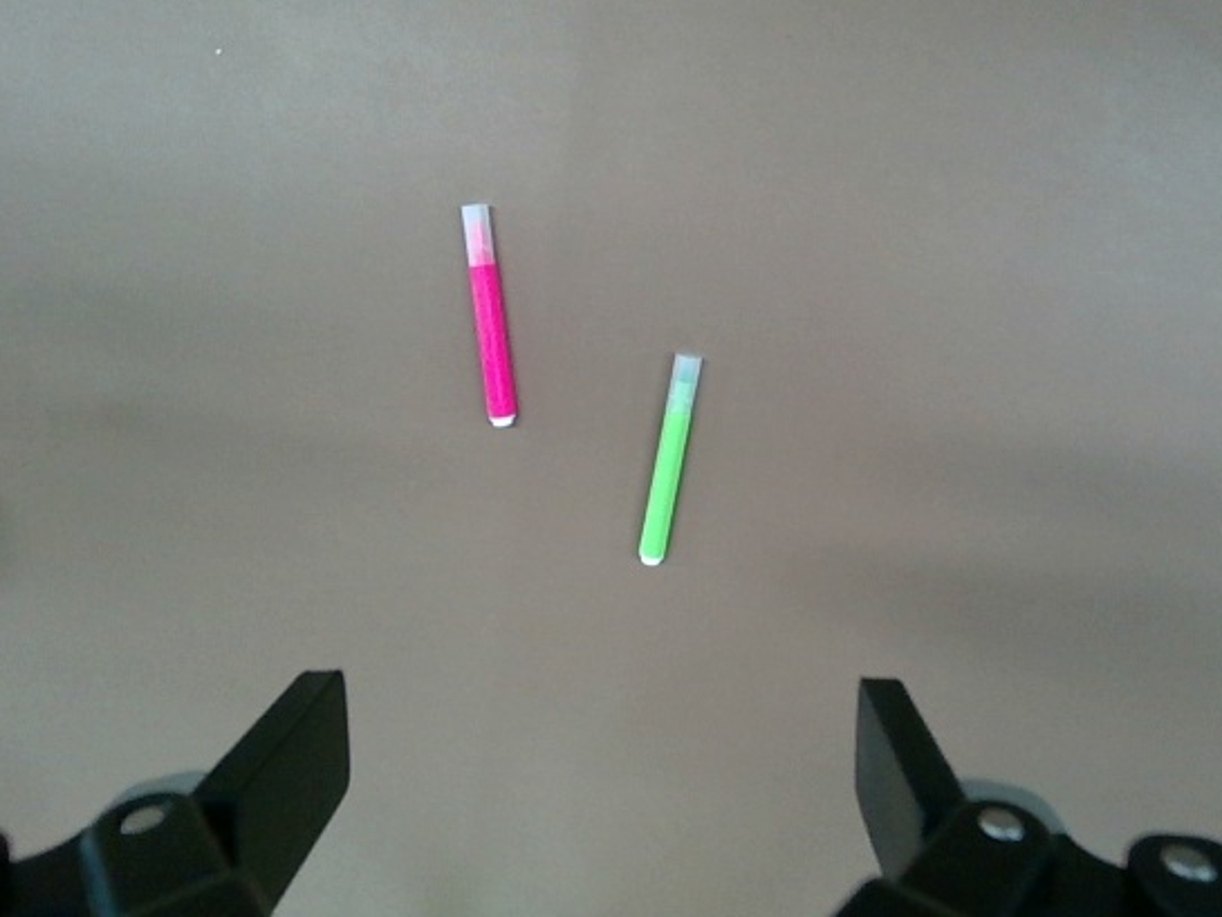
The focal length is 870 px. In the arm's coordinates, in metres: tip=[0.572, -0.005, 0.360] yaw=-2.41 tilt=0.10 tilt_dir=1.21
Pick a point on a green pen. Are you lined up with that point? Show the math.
Green pen: pixel (687, 366)
Going straight down, the gripper lands at: (696, 386)
Gap right in the image ≈ -0.007 m
Gap up in the image ≈ 0.012 m
Image right, in the arm's axes = (cos(yaw), sin(yaw)) = (cos(-2.41), sin(-2.41)) = (-0.744, -0.668)
Image up, in the arm's axes = (-sin(yaw), cos(yaw)) = (0.668, -0.744)
Move = gap right × image right + gap up × image up = -0.007 × (-0.744, -0.668) + 0.012 × (0.668, -0.744) = (0.013, -0.004) m
New position = tip + move = (0.572, -0.005) + (0.013, -0.004) = (0.585, -0.009) m
Length of the move = √(0.013² + (-0.004)²) = 0.014 m
Lined up (within 0.02 m)? 0.014 < 0.02, so yes
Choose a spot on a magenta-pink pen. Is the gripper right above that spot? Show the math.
Magenta-pink pen: pixel (492, 332)
Going straight down, the gripper lands at: (696, 386)
Gap right in the image ≈ -0.121 m
Gap up in the image ≈ 0.032 m
Image right, in the arm's axes = (cos(yaw), sin(yaw)) = (cos(-2.41), sin(-2.41)) = (-0.744, -0.668)
Image up, in the arm's axes = (-sin(yaw), cos(yaw)) = (0.668, -0.744)
Move = gap right × image right + gap up × image up = -0.121 × (-0.744, -0.668) + 0.032 × (0.668, -0.744) = (0.111, 0.057) m
New position = tip + move = (0.572, -0.005) + (0.111, 0.057) = (0.683, 0.052) m
Length of the move = √(0.111² + 0.057²) = 0.125 m
Lined up (within 0.02 m)? 0.125 ≥ 0.02, so no
